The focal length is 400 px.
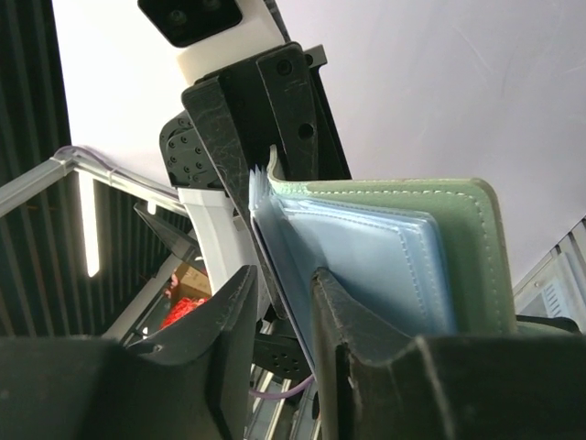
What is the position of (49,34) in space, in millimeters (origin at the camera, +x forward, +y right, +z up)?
(2072, -1284, 979)

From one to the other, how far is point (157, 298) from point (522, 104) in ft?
14.366

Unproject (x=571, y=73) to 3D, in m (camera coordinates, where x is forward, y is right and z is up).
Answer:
(0.505, 0.356, 0.186)

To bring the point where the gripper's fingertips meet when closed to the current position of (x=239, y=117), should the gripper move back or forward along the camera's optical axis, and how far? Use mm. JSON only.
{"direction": "forward", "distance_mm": 56}

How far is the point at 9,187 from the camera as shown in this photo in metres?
0.708

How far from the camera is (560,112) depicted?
1.750 feet

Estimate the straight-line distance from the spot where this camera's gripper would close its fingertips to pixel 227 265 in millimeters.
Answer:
246

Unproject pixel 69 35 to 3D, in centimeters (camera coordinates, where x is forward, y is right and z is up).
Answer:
(66.9, -38.1, 31.4)

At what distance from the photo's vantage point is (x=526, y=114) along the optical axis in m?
0.548

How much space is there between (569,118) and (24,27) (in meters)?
2.335

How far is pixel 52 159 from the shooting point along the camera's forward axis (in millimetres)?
789

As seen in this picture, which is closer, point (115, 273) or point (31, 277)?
point (31, 277)

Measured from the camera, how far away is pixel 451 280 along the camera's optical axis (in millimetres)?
116

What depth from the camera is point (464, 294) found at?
0.378 feet

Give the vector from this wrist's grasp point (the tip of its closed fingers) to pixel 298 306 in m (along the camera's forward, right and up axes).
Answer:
(0.007, 0.006, -0.014)

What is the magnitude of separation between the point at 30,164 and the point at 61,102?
40.7cm

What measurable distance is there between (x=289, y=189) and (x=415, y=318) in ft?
0.201

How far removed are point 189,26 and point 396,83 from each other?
1.431 ft

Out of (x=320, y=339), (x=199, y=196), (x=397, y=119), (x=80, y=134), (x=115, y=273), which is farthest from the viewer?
(x=115, y=273)

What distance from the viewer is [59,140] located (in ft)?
7.859

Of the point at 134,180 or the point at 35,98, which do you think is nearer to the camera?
the point at 134,180

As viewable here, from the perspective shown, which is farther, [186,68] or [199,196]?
[199,196]

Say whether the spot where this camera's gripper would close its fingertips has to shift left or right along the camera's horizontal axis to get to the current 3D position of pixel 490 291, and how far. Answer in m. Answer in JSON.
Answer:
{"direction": "right", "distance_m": 0.060}

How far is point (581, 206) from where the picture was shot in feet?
1.971

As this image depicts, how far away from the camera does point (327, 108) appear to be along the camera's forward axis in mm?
231

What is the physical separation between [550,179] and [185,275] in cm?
416.0

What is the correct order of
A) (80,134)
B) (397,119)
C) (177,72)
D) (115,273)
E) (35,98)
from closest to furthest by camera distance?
(397,119)
(177,72)
(80,134)
(35,98)
(115,273)
